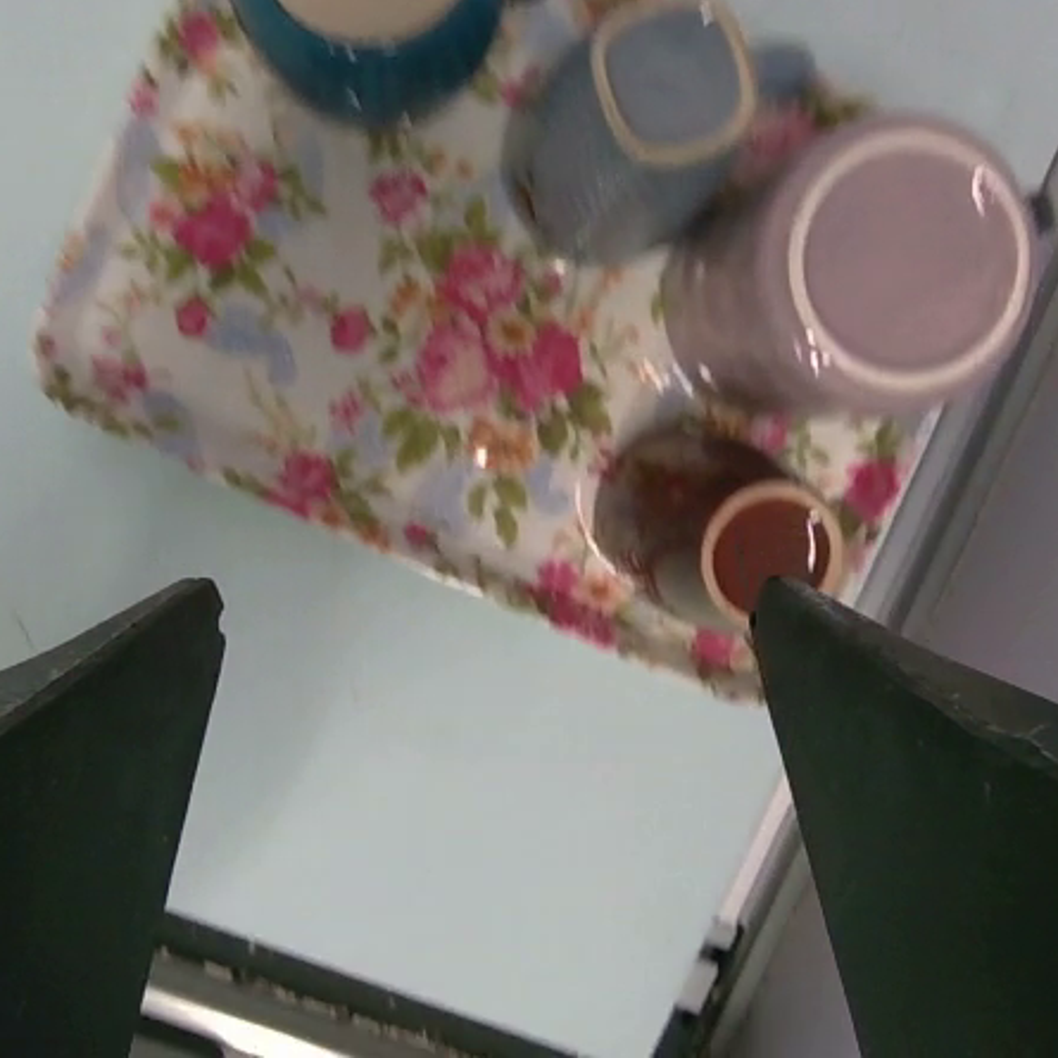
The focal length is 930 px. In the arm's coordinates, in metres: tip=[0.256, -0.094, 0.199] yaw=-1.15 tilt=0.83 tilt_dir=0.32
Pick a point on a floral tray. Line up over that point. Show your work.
Floral tray: pixel (300, 303)
Where the gripper would land: (434, 508)
Gap right in the image ≈ -0.047 m
Gap up in the image ≈ 0.072 m
Image right, in the arm's axes = (cos(yaw), sin(yaw)) = (cos(-1.15), sin(-1.15)) = (0.408, -0.913)
Image up, in the arm's axes = (-sin(yaw), cos(yaw)) = (0.913, 0.408)
Move = gap right × image right + gap up × image up = -0.047 × (0.408, -0.913) + 0.072 × (0.913, 0.408) = (0.047, 0.072) m
New position = tip + move = (0.256, -0.094) + (0.047, 0.072) = (0.303, -0.022) m
Distance to move = √(0.047² + 0.072²) = 0.086 m
Already lined up (within 0.02 m)? 0.086 ≥ 0.02, so no
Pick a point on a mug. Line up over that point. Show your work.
Mug: pixel (621, 148)
Where the gripper would land: (434, 508)
Gap right in the image ≈ 0.045 m
Gap up in the image ≈ 0.101 m
Image right, in the arm's axes = (cos(yaw), sin(yaw)) = (cos(-1.15), sin(-1.15)) = (0.408, -0.913)
Image up, in the arm's axes = (-sin(yaw), cos(yaw)) = (0.913, 0.408)
Move = gap right × image right + gap up × image up = 0.045 × (0.408, -0.913) + 0.101 × (0.913, 0.408) = (0.111, 0.000) m
New position = tip + move = (0.256, -0.094) + (0.111, 0.000) = (0.367, -0.094) m
Distance to move = √(0.111² + 0.000²) = 0.111 m
Already lined up (within 0.02 m)? 0.111 ≥ 0.02, so no
